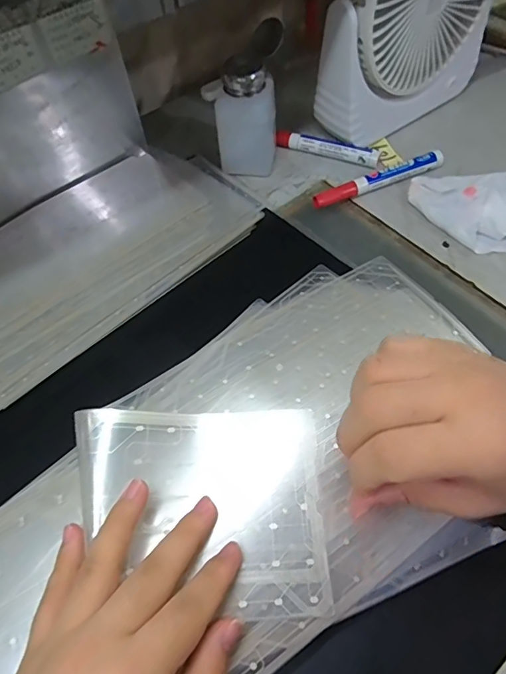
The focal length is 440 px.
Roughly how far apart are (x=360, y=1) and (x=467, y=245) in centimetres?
22.8

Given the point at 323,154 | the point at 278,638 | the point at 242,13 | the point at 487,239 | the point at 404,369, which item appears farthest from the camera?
the point at 242,13

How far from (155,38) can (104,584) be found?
0.59 metres

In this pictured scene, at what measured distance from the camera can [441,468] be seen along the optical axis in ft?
0.58

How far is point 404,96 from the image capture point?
0.46 metres

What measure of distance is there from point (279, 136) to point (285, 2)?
0.27 meters

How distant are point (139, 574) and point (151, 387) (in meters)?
0.12

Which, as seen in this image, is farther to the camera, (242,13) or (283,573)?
(242,13)

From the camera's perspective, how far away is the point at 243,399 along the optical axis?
28.4 cm

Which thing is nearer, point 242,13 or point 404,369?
point 404,369

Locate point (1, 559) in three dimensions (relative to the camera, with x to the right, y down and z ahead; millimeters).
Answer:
(-141, 125, 247)

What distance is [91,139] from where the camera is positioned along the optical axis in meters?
0.44

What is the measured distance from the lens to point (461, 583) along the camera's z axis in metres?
0.25

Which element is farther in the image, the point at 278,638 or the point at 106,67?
the point at 106,67

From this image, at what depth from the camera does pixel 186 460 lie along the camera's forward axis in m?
0.27

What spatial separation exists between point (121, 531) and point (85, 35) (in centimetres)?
39.5

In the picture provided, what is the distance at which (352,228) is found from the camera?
0.42 meters

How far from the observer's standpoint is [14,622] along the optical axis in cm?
23.1

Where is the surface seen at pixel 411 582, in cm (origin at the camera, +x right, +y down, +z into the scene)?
(9.0, 14.0, 25.0)

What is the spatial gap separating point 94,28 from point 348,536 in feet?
1.44

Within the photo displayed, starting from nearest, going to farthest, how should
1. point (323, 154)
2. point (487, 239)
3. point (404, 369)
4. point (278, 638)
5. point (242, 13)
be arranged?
point (404, 369) → point (278, 638) → point (487, 239) → point (323, 154) → point (242, 13)

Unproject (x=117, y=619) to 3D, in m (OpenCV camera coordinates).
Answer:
(-0.059, 0.123, 0.191)

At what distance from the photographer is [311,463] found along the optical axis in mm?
260
